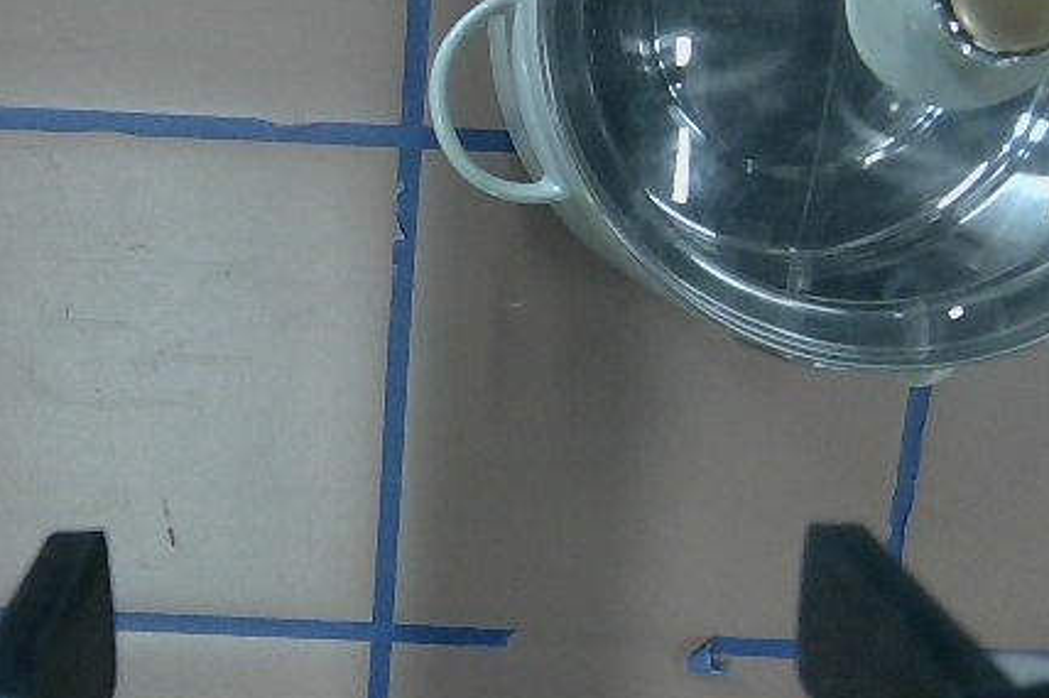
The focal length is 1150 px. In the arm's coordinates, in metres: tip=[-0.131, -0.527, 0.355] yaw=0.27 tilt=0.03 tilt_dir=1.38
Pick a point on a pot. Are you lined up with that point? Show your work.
Pot: at (805, 15)
Where the gripper would land: (404, 224)
Offset right in the image ≈ 0.155 m
Offset up in the image ≈ 0.086 m
Image right, in the arm's axes = (cos(yaw), sin(yaw)) = (cos(0.27), sin(0.27)) = (0.964, 0.267)
Image up, in the arm's axes = (-sin(yaw), cos(yaw)) = (-0.267, 0.964)
Move = offset right × image right + offset up × image up = 0.155 × (0.964, 0.267) + 0.086 × (-0.267, 0.964) = (0.126, 0.124) m
Goal = tip + move = (-0.131, -0.527) + (0.126, 0.124) = (-0.005, -0.403) m
Length of the move = √(0.126² + 0.124²) = 0.177 m
Lined up (within 0.02 m)? 0.177 ≥ 0.02, so no
